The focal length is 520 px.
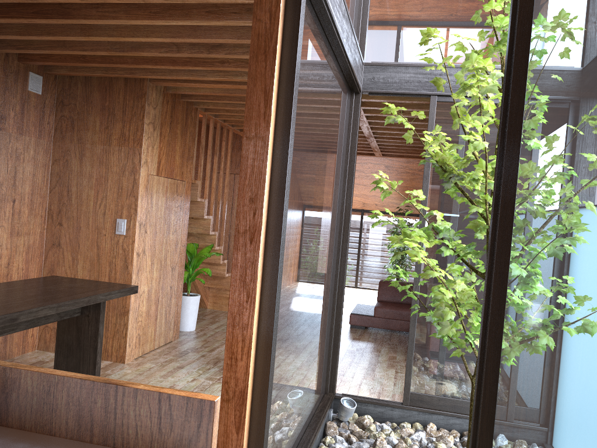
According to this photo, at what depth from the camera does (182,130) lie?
15.8 ft

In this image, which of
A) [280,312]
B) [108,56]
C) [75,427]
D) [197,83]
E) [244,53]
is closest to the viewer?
[75,427]

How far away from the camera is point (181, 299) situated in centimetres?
515

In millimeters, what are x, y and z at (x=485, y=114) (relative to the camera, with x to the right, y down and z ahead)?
(956, -605, 2770)

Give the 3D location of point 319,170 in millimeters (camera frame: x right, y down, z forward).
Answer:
(71, -312, 2863)

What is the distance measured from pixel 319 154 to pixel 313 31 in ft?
2.16

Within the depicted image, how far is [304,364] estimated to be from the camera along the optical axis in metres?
2.92

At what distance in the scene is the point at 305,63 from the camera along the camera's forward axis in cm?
230

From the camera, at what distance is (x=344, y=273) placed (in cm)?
386

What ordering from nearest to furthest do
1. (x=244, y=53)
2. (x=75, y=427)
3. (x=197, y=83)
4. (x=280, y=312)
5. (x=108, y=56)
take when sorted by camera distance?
1. (x=75, y=427)
2. (x=280, y=312)
3. (x=244, y=53)
4. (x=108, y=56)
5. (x=197, y=83)

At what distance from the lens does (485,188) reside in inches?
100

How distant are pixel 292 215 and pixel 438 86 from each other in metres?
1.07

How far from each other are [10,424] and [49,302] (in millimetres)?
1941

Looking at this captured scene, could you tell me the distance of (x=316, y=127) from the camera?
105 inches

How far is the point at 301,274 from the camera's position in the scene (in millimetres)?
2630

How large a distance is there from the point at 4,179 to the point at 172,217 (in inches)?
55.3

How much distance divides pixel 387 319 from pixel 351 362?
61.3 inches

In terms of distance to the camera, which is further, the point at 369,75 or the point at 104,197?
the point at 104,197

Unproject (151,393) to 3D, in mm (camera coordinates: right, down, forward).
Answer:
(-320, 343, 1065)

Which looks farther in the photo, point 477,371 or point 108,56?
point 108,56

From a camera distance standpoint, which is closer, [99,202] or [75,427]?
[75,427]

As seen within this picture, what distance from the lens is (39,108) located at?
13.6 feet

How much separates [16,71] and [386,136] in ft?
11.8
